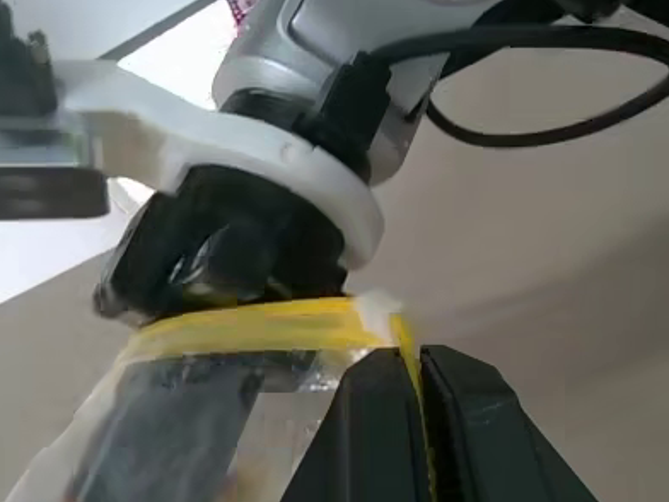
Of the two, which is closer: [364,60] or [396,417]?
[396,417]

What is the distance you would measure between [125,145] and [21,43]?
33 mm

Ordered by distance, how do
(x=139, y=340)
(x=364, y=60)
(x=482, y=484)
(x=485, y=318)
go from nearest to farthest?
(x=482, y=484) → (x=139, y=340) → (x=364, y=60) → (x=485, y=318)

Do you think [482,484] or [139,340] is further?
[139,340]

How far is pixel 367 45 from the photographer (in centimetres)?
20.0

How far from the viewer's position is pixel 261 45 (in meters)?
0.200

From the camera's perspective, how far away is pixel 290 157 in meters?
0.175

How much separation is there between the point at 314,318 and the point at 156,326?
43mm

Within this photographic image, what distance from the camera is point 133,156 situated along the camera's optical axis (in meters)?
0.171

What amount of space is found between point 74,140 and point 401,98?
98 millimetres

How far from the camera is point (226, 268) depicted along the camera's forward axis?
15.3 cm

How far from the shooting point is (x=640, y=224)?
0.259 meters

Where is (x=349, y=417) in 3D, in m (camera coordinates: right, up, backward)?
(0.002, -0.019, -0.074)

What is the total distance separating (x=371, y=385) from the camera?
0.266ft

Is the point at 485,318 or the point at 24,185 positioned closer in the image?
the point at 24,185

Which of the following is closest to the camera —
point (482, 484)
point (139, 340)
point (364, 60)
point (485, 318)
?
point (482, 484)

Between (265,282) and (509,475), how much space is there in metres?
0.101

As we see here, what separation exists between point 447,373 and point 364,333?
32mm

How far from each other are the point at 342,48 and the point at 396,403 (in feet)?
0.477

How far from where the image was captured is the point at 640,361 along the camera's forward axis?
0.203 metres

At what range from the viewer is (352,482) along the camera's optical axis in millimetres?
65

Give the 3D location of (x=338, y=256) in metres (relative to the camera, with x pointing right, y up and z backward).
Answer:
(0.001, -0.002, -0.188)

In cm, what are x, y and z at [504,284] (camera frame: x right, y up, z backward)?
(7.0, -1.4, -27.5)
